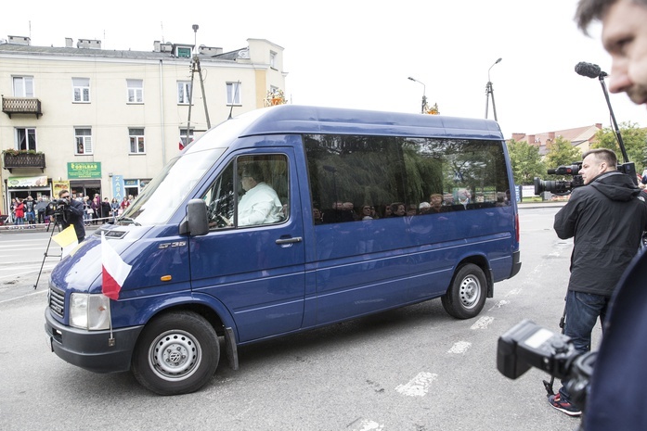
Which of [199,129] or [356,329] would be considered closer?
[356,329]

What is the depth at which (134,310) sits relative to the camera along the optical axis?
12.9ft

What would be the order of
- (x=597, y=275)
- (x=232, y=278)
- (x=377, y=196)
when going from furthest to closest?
(x=377, y=196) > (x=232, y=278) > (x=597, y=275)

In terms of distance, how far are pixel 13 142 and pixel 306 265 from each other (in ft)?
110

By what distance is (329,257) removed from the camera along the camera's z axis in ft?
16.4

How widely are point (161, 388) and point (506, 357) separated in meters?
3.73

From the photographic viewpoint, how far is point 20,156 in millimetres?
29999

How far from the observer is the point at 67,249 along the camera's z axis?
6.62 metres

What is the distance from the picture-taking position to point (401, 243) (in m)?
5.65

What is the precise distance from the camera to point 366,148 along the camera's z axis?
5491 millimetres

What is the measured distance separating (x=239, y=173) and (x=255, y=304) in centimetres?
129

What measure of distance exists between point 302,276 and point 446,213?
7.86 ft

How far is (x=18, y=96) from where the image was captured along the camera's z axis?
102ft

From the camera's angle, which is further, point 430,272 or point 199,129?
point 199,129

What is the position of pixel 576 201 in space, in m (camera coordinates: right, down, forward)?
(2.05, -0.11, 3.79)

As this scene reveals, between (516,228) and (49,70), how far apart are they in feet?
110

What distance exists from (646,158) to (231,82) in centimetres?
4795

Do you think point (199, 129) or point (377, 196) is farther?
point (199, 129)

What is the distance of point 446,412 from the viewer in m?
3.76

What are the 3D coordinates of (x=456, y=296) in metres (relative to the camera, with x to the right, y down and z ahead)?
(1.80, 1.10, 6.33)

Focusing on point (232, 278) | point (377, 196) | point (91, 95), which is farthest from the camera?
point (91, 95)

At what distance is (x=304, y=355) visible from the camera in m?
5.17

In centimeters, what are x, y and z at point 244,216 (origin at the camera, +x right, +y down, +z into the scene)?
(-77, 1, 451)
